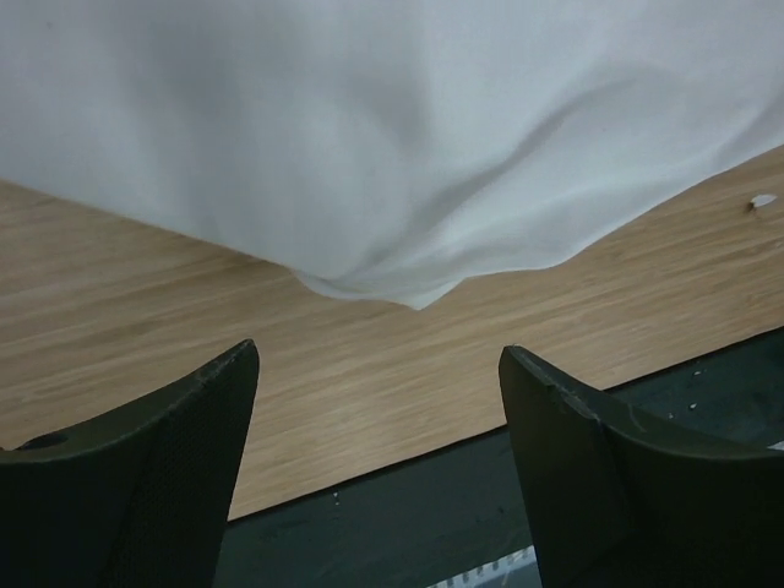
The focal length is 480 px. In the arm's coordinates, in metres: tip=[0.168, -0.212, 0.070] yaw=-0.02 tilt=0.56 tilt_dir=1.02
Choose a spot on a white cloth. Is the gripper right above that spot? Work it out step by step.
White cloth: at (396, 150)
Where the gripper would land: (341, 289)
Offset right in the image ≈ 0.022 m
Offset up in the image ≈ 0.054 m
Image right, in the arm's axes = (cos(yaw), sin(yaw)) = (cos(-0.02), sin(-0.02)) = (1.000, -0.020)
Image up, in the arm's axes = (-sin(yaw), cos(yaw)) = (0.020, 1.000)
Move = offset right * image right + offset up * image up = 0.022 * (1.000, -0.020) + 0.054 * (0.020, 1.000) = (0.023, 0.054) m
Target = tip + move = (0.168, -0.212) + (0.023, 0.054) = (0.191, -0.158) m
Length of the move = sqrt(0.023^2 + 0.054^2) = 0.059 m
Lined up (within 0.02 m)? 0.059 >= 0.02, so no
